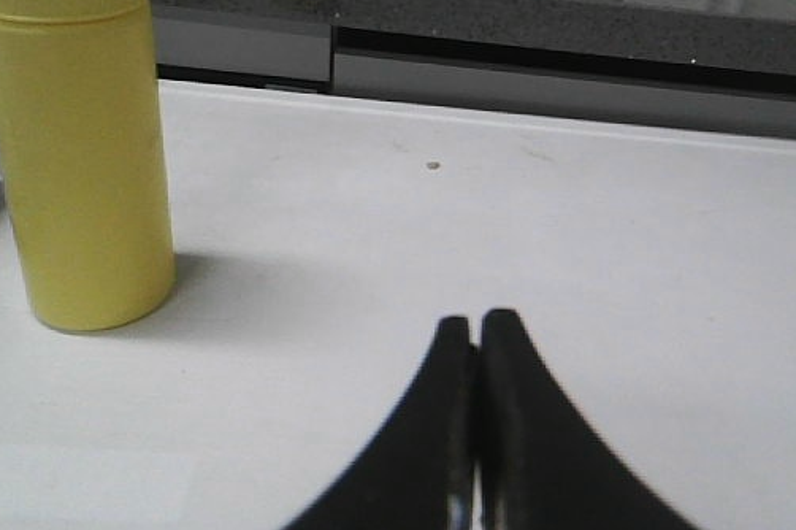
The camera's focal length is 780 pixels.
end effector lateral offset to the bottle at (64, 35) (centimetres; use signs: + is right) ... -15
end effector to the bottle at (64, 35) axial (centimetres) ... 18
